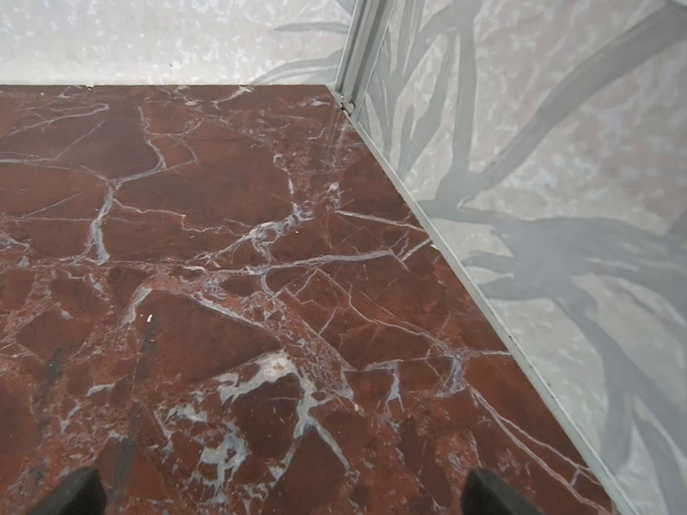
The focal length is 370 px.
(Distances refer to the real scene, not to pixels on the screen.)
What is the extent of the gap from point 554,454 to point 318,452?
0.505 ft

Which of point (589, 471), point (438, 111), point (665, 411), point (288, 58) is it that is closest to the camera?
point (589, 471)

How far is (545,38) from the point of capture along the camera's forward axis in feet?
1.064

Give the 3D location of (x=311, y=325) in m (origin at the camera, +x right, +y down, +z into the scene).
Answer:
(-0.024, 0.045, 0.256)

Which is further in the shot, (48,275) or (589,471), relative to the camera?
(589,471)

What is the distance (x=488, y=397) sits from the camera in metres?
0.266

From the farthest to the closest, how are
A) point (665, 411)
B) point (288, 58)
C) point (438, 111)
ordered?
point (288, 58), point (438, 111), point (665, 411)

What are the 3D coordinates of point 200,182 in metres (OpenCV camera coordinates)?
(-0.127, -0.062, 0.311)

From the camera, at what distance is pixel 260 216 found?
1.005ft

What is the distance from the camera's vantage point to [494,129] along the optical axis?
37.0cm

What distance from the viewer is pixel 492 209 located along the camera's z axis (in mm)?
380

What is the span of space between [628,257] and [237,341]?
0.275 metres

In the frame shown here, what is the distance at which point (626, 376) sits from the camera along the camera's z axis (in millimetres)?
302

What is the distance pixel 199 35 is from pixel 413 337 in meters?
0.385

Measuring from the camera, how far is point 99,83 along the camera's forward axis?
38.6 centimetres

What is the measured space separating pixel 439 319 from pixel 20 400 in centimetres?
27.7

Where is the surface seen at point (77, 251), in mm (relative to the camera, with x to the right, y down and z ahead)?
(-189, -4, 232)

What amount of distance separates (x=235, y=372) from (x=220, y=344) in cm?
2.0

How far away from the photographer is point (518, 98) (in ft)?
1.140

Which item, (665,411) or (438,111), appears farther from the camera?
(438,111)

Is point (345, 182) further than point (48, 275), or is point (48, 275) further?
point (345, 182)

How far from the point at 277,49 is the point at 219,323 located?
36.2cm

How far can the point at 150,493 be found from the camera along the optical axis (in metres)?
0.165
